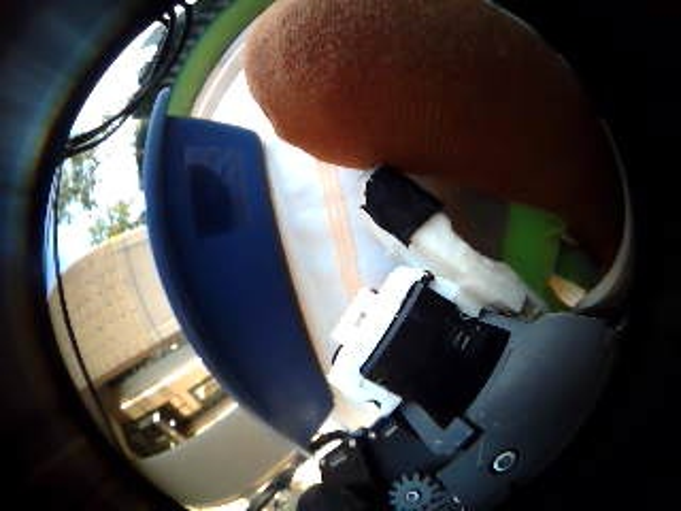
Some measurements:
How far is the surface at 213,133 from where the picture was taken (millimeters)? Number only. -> 76
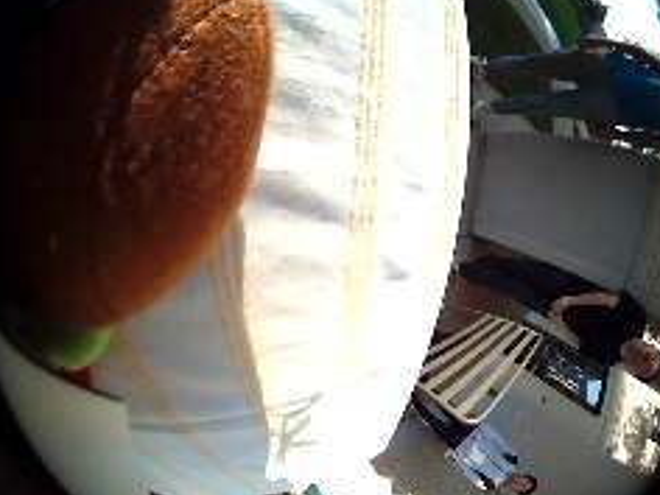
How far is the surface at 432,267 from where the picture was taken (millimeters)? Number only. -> 142
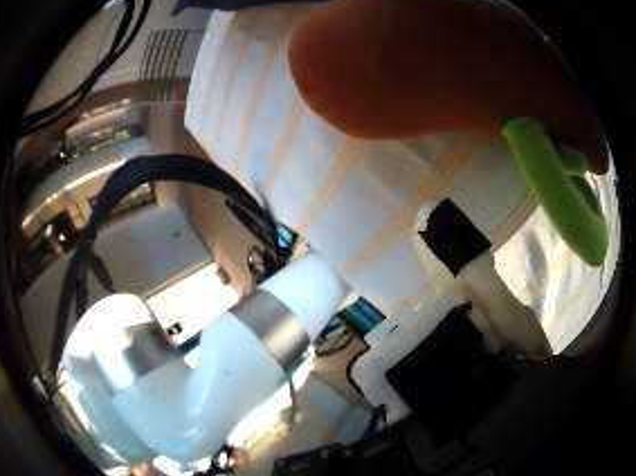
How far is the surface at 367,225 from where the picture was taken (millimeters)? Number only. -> 143
